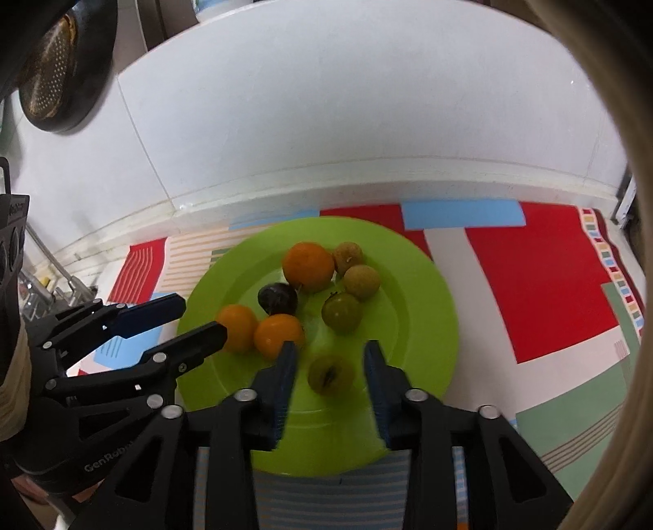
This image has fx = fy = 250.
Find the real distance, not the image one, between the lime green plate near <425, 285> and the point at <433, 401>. approximately 12.7 cm
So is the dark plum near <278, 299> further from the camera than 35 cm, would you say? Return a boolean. false
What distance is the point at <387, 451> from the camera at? approximately 11.4 cm
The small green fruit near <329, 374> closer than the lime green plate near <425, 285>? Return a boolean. true
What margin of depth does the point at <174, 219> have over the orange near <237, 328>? approximately 10.5 cm
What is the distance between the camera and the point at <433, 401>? approximately 6.8 cm
